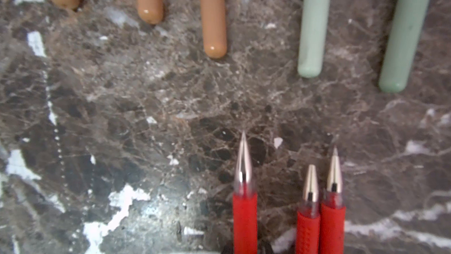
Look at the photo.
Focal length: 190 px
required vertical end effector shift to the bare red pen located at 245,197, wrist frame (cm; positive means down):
-3
